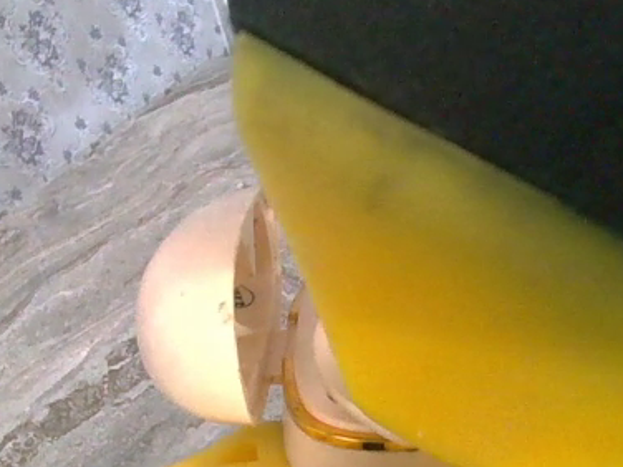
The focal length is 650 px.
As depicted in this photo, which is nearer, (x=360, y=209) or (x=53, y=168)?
(x=360, y=209)

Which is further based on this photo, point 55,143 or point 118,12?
point 118,12

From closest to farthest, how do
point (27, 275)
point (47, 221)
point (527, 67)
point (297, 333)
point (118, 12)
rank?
point (527, 67)
point (297, 333)
point (27, 275)
point (47, 221)
point (118, 12)

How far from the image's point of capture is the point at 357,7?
0.03m

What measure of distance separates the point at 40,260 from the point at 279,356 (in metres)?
0.45

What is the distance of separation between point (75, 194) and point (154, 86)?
202 millimetres

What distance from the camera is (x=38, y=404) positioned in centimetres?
36.1

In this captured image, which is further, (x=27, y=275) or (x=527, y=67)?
(x=27, y=275)

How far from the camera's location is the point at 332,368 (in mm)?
64

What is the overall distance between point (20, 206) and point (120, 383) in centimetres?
25.5

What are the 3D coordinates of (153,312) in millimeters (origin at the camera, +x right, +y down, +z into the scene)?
(-16, 8, 68)

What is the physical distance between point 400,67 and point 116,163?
1.887 feet

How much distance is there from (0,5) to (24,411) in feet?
1.16

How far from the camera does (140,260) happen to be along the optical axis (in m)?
0.45

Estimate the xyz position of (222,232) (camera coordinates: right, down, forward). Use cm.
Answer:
(-0.9, 0.0, 7.0)

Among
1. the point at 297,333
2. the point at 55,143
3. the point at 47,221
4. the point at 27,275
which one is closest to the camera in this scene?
the point at 297,333

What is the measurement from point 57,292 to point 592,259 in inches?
17.72

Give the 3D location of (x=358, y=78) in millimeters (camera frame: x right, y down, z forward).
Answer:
(2, -8, 33)

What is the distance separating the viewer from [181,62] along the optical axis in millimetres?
735

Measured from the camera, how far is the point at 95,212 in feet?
1.70

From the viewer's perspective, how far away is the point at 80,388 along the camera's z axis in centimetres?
36.5

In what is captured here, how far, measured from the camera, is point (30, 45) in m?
0.57

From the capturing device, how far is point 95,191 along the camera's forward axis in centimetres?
54.6
